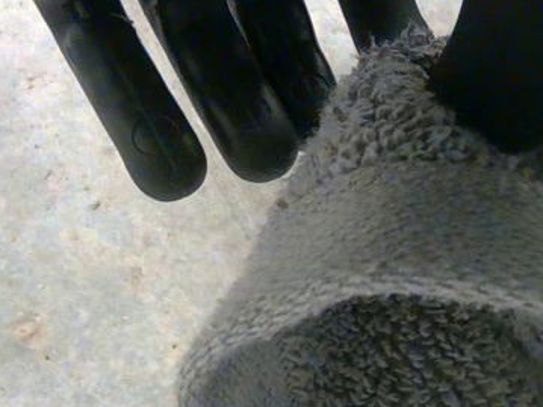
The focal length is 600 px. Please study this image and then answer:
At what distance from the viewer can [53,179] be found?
654 mm

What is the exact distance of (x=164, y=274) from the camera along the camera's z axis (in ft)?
2.139

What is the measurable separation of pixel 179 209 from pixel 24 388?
0.231 meters

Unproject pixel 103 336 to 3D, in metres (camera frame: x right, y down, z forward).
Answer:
(-0.170, 0.136, 0.629)

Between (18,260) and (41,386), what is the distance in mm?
127

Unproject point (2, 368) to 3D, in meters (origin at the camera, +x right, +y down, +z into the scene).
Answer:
(-0.261, 0.161, 0.608)

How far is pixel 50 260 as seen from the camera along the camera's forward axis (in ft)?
2.087

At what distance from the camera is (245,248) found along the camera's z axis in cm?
67.3

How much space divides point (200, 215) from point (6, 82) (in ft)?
0.831

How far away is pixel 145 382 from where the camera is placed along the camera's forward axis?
2.056 feet

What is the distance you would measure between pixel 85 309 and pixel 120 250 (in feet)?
0.225

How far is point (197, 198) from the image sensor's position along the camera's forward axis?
676 millimetres

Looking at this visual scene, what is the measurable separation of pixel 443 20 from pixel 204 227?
0.426 meters

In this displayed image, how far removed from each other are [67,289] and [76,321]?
0.034 m

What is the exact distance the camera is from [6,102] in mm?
661

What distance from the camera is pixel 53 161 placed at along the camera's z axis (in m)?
0.657

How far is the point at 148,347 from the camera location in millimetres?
634

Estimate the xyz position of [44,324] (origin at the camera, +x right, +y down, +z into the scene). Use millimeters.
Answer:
(-226, 121, 622)
